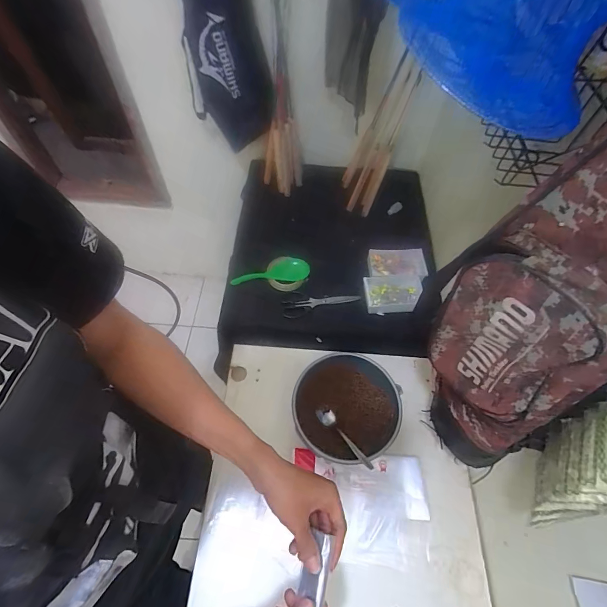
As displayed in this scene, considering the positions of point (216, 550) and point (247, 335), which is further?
point (247, 335)

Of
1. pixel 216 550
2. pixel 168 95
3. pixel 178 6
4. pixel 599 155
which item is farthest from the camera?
pixel 168 95

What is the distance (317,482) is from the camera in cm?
41.8

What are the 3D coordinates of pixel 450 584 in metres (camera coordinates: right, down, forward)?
(0.249, 0.474, 0.584)

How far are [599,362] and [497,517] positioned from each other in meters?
0.391

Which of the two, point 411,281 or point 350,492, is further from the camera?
point 411,281

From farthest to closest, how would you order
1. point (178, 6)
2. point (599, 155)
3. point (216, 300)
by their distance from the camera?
point (216, 300), point (178, 6), point (599, 155)

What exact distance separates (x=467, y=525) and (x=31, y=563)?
0.650m

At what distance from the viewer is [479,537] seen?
0.610 meters

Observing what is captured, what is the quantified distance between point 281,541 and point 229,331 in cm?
44.7

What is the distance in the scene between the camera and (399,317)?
2.685 feet

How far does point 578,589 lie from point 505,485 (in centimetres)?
13.4

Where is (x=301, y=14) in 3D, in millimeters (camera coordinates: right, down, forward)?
(-6, -668, 800)

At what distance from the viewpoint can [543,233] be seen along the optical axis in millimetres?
332

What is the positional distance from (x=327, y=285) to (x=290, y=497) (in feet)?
1.836

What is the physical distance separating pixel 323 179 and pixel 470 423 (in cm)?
81.0

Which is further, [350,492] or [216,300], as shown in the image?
[216,300]

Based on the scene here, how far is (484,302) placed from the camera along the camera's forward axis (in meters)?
0.380

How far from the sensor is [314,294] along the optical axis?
2.790 ft

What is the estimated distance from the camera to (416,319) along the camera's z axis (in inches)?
31.59

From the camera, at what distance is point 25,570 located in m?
0.236

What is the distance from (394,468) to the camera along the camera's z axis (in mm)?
662

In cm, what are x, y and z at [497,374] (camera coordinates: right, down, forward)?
(22.7, 8.3, 40.4)
